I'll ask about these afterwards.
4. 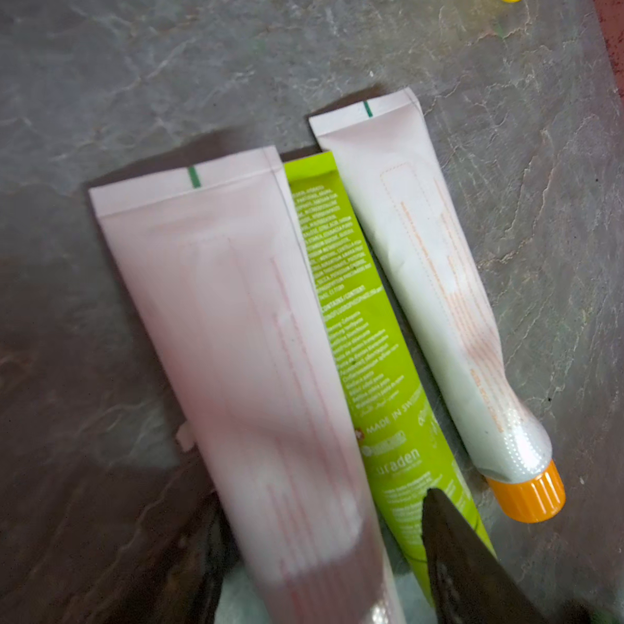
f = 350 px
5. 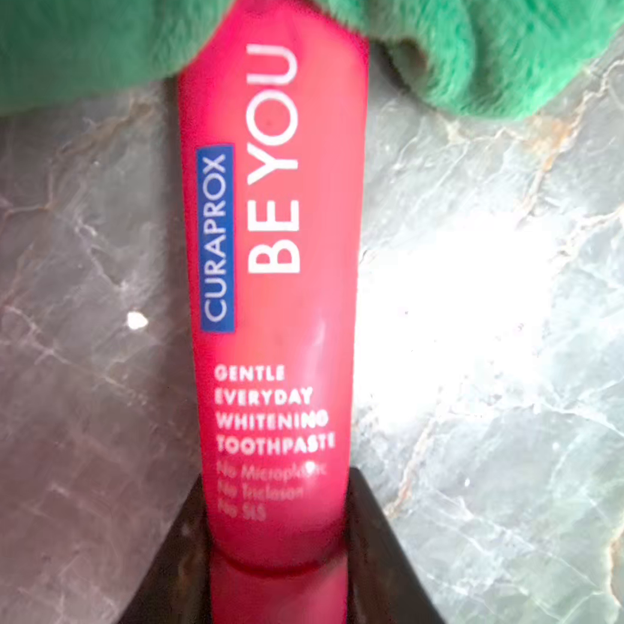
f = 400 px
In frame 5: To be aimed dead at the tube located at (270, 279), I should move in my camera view up.
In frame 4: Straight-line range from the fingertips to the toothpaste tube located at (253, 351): 4.5 cm.
